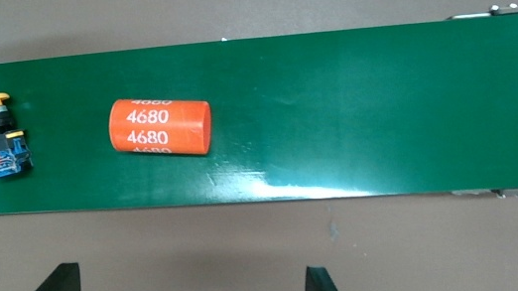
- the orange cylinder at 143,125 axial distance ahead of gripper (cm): 17
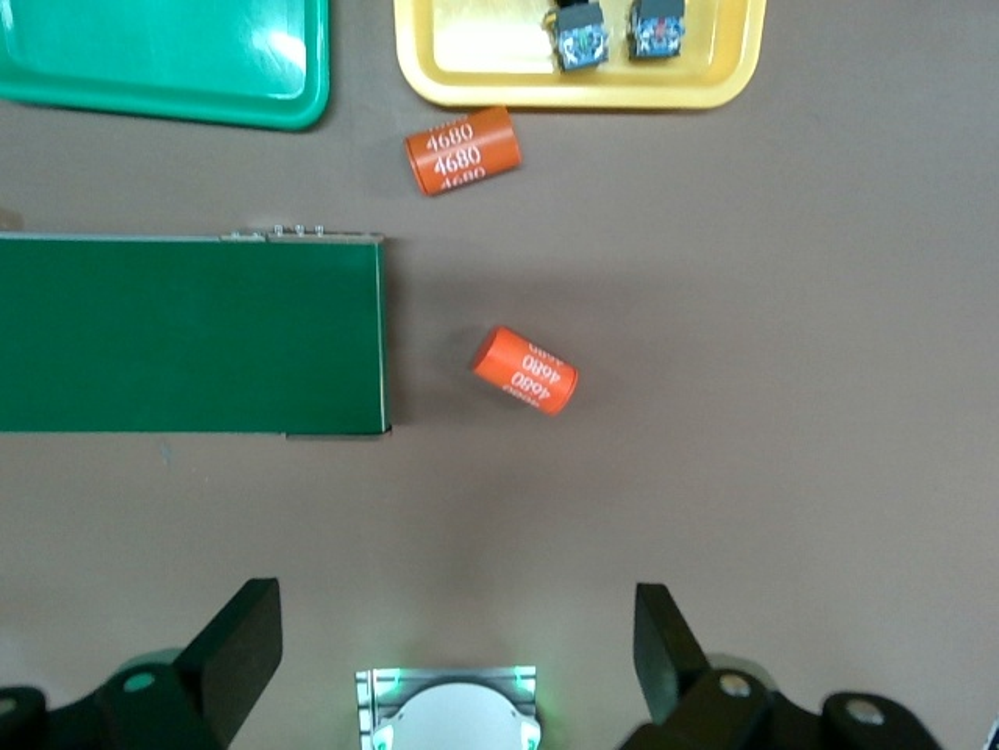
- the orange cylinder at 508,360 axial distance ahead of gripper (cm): 34
